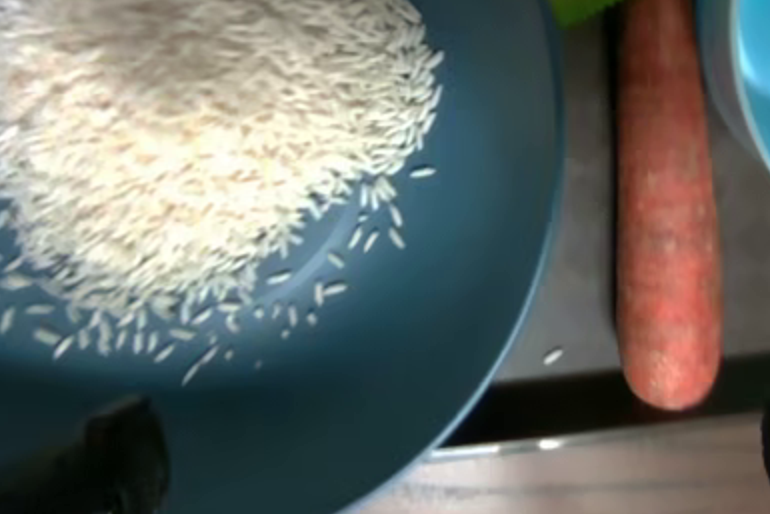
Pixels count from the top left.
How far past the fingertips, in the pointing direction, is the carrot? Approx. 7.7cm.
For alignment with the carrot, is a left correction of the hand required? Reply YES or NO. NO.
